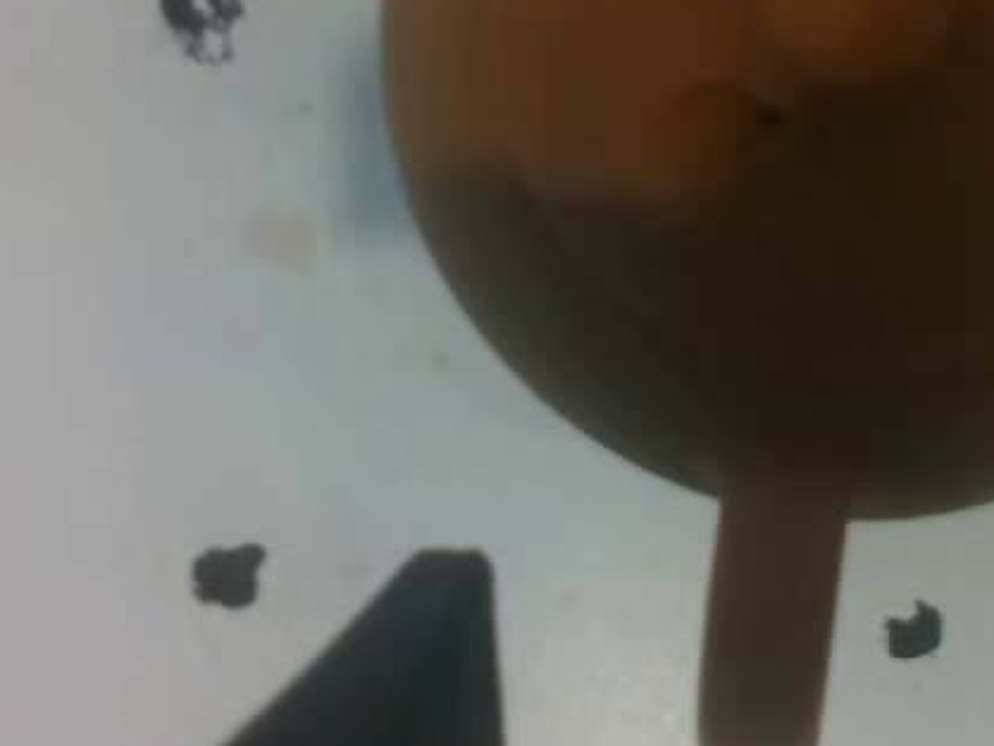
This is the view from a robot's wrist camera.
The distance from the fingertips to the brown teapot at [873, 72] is 4.6 centimetres.
